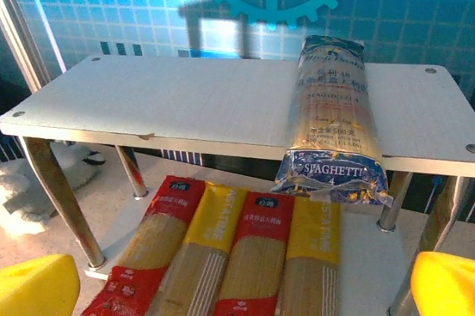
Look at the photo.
Would moving the gripper rightward in the image take it from the yellow pack at <195, 266> toward the dark blue pack at <331, 121>?
Yes.

If crop_x is updated from the dark blue pack at <331, 121>'s center x to the yellow pack at <195, 266>'s center x, does the crop move toward the left or right?
Left.

